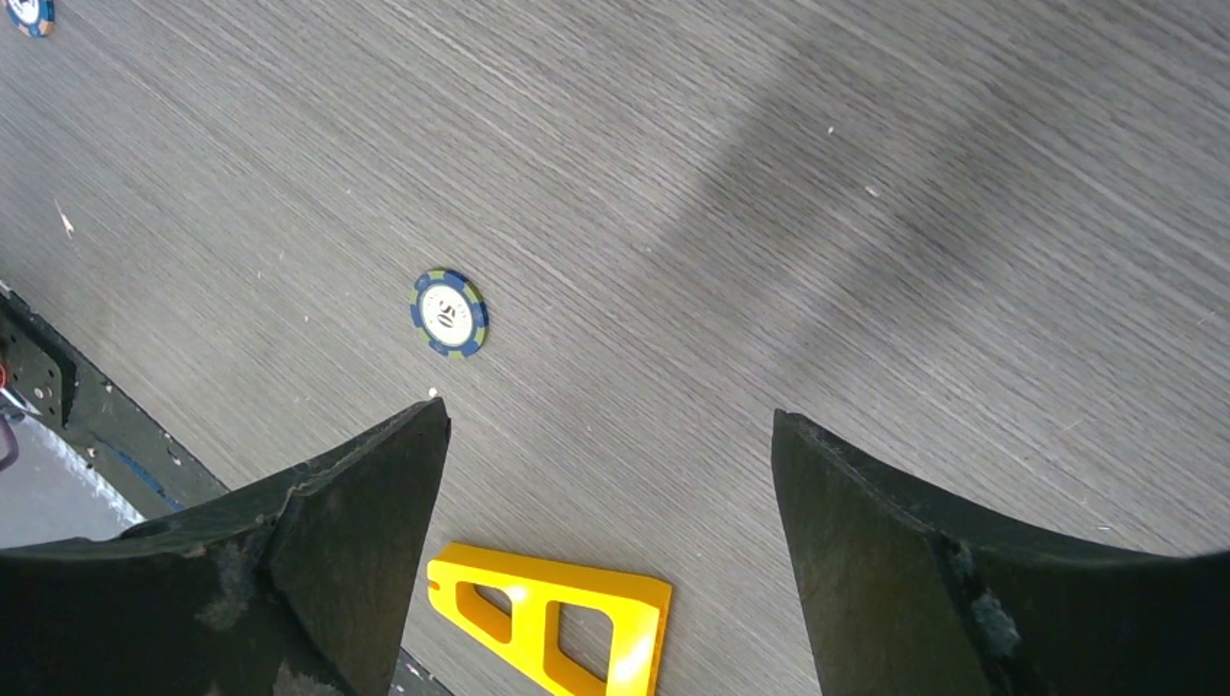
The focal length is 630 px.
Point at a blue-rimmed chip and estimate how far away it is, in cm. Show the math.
Position in the image: (446, 303)
Opposite edges: (422, 274), (476, 350)
Apparent size = √((476 − 422)² + (350 − 274)²) = 93 px
Physical size ≈ 4.0 cm
Distance from the camera = focal length × physical size / apparent size = 630 × 4.0 / 93 = 27.1 cm
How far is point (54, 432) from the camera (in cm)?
48.6
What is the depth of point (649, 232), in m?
0.220
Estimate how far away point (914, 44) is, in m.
0.168
